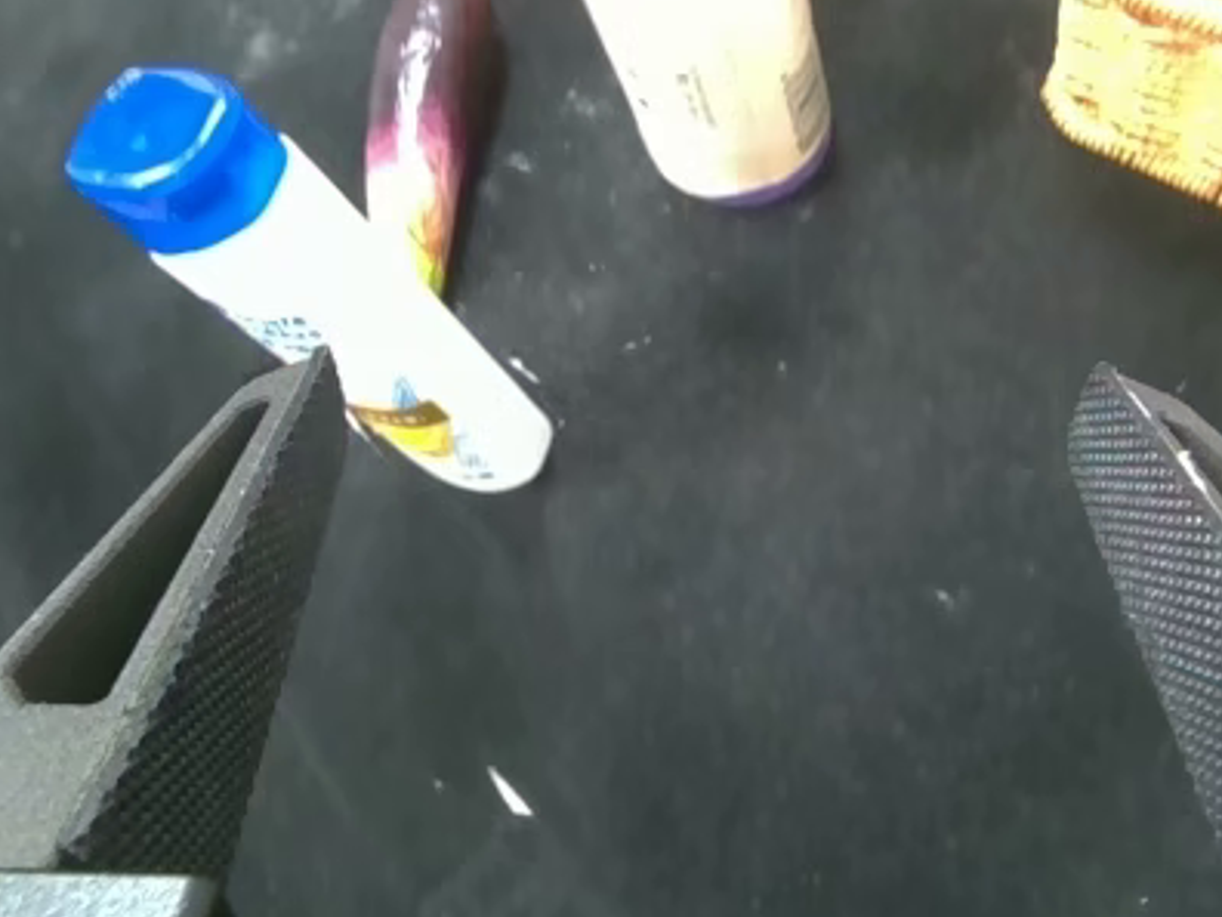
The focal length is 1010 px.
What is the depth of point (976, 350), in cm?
30.1
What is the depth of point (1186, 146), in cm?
28.7
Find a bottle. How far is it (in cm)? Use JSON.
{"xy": [189, 171], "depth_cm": 20.0}
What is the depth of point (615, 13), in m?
0.285
